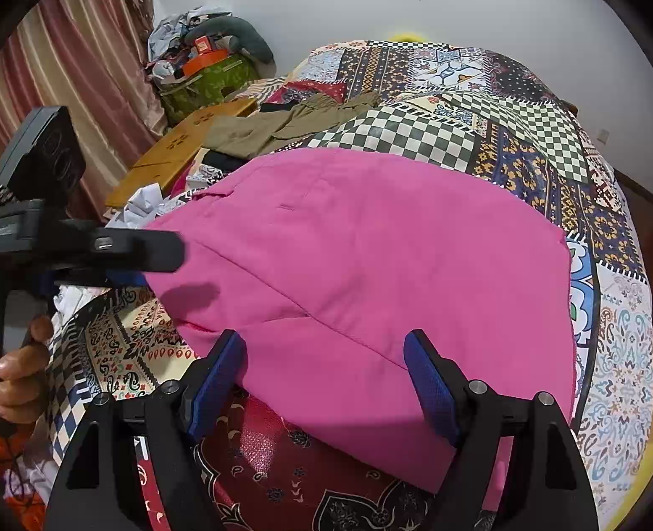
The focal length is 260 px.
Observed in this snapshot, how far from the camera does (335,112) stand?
39.2 centimetres

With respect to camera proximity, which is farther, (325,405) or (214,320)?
(214,320)

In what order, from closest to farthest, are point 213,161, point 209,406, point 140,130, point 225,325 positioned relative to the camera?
1. point 209,406
2. point 225,325
3. point 213,161
4. point 140,130

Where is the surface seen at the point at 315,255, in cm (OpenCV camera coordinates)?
(-0.6, -0.5, 13.5)

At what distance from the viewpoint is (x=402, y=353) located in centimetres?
10.5

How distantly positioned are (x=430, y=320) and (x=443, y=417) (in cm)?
6.1

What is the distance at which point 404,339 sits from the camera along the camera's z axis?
0.109m

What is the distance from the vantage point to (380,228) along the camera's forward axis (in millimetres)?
153

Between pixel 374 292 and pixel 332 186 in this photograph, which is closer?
pixel 374 292

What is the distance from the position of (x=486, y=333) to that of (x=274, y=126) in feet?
1.536

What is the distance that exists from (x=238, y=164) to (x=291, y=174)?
0.901 feet

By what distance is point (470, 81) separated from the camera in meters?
0.382

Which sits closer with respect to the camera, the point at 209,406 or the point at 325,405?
the point at 209,406

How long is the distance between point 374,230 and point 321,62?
67.7 centimetres

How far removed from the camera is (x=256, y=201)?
0.169 m

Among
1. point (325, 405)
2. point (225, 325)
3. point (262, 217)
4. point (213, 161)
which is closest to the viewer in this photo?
point (325, 405)

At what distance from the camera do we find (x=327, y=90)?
0.529 m

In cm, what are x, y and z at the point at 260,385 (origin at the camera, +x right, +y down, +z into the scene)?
(-2.7, 4.9, 9.5)

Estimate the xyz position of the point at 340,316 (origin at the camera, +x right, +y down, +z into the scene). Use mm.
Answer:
(7, 23, 117)

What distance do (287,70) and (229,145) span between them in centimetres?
140.5

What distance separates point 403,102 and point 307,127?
0.169 m

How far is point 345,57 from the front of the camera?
535 mm

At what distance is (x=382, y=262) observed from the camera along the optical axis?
5.49 inches
